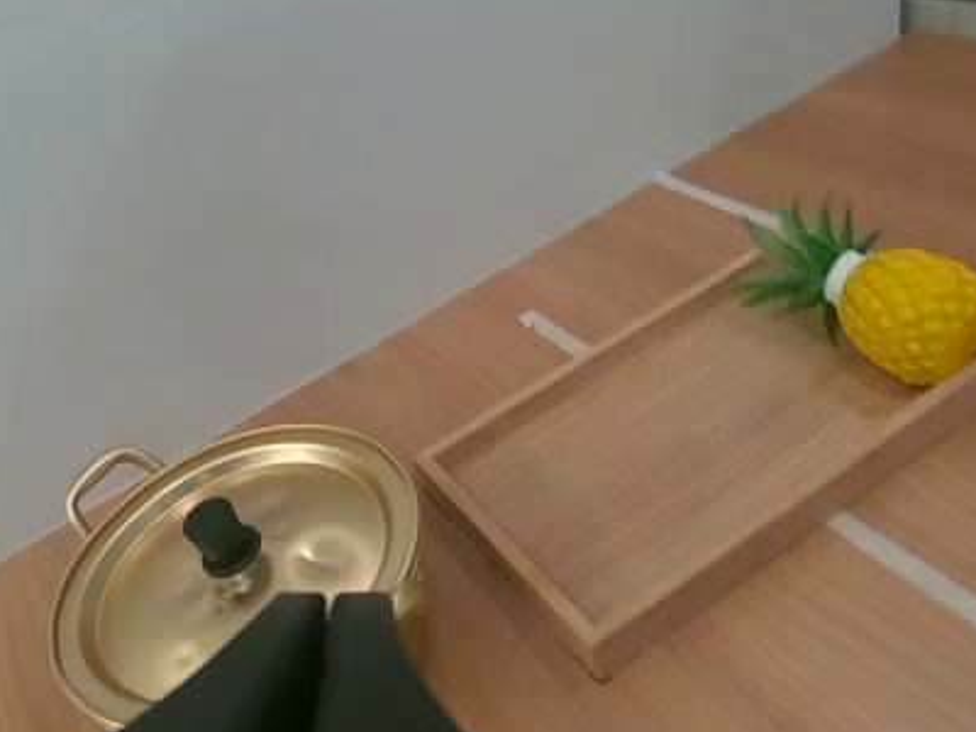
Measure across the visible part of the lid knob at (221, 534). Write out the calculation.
Real size ≈ 3.3 cm
Edges: (203, 501), (241, 569)
Size in pixels = √((241 − 203)² + (569 − 501)²) = 78 px
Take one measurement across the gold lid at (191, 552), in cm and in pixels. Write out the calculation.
Real size ≈ 16.4 cm
Edges: (54, 619), (390, 455)
Size in pixels = √((390 − 54)² + (619 − 455)²) = 374 px
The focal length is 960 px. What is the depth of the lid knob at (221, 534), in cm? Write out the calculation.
Depth = focal length × real size / size in pixels = 960 × 3.3 / 78 = 40.6 cm
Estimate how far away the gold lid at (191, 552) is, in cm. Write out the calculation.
Depth = focal length × real size / size in pixels = 960 × 16.4 / 374 = 42.1 cm
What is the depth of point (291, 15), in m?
0.518
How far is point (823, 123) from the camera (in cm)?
69.5
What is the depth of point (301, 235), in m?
0.582
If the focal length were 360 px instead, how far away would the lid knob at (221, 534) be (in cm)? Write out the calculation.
Depth = focal length × real size / size in pixels = 360 × 3.3 / 78 = 15.2 cm
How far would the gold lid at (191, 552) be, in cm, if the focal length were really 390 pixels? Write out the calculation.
Depth = focal length × real size / size in pixels = 390 × 16.4 / 374 = 17.1 cm
